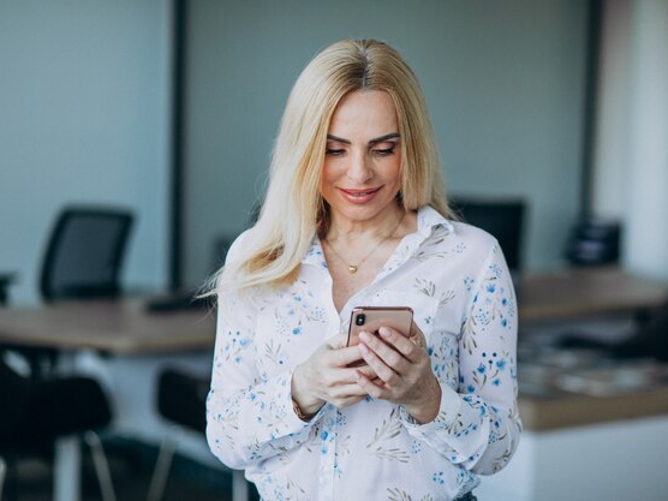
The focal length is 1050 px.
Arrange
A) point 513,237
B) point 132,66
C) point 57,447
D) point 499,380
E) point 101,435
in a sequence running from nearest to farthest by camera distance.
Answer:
point 499,380
point 57,447
point 513,237
point 101,435
point 132,66

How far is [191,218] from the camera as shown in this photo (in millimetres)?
6998

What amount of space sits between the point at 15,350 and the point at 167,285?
8.00 ft

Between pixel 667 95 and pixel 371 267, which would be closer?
pixel 371 267

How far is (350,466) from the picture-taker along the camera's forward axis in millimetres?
1616

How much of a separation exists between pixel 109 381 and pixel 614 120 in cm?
572

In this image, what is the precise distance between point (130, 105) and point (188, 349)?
326 cm

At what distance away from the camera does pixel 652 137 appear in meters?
7.86

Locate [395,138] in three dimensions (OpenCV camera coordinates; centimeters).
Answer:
(10, -18, 164)

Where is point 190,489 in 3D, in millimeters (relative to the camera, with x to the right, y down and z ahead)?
(-655, 1091, 4781)

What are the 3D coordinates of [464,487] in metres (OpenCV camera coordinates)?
(0.21, 0.38, 1.68)

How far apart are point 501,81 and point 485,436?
7.16 metres

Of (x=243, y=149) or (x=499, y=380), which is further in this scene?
(x=243, y=149)

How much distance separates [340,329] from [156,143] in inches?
211

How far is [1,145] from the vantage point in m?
6.21

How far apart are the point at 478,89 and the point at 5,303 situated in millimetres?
4483

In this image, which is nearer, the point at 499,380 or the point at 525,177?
the point at 499,380

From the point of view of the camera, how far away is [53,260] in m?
5.36

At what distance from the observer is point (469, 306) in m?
1.66

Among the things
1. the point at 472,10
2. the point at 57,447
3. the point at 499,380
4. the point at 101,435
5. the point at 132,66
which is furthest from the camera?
the point at 472,10

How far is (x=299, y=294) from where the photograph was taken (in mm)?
1704

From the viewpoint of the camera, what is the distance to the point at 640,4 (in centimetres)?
785

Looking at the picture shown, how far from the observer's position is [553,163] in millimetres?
8849
